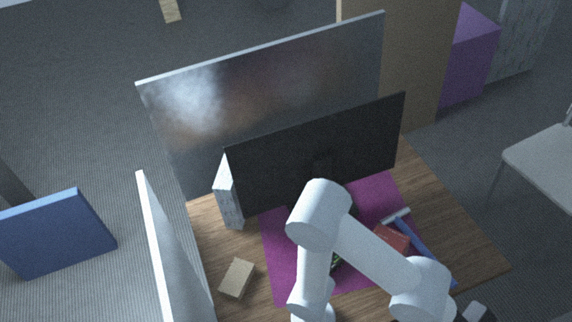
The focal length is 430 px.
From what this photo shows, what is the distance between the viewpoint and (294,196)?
4.473 feet

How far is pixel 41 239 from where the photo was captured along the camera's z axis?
2170mm

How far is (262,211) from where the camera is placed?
1360 millimetres

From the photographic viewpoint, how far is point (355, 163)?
53.27 inches

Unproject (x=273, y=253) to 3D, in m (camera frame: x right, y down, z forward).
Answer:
(-0.040, 0.297, 1.364)

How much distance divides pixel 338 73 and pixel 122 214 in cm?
168.4

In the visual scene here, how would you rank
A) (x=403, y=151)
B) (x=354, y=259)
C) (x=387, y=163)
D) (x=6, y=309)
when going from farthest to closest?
(x=6, y=309)
(x=403, y=151)
(x=387, y=163)
(x=354, y=259)

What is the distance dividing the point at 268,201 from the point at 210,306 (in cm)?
92.6

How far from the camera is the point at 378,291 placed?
1253 mm

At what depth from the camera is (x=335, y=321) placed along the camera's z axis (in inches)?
46.85

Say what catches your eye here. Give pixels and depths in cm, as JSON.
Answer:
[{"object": "hammer", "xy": [408, 232], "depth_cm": 134.4}, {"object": "monitor", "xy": [315, 154], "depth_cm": 125.4}, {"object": "box", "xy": [237, 279], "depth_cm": 128.6}]

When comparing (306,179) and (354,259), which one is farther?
(306,179)

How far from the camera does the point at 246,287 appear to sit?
1297 millimetres

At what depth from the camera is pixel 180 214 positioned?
2564mm

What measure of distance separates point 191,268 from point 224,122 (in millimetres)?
658

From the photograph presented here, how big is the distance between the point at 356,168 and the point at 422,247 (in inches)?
12.34

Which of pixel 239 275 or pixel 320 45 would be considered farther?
pixel 320 45

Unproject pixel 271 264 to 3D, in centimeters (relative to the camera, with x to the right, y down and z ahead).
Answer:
(-4.5, 32.5, 133.9)
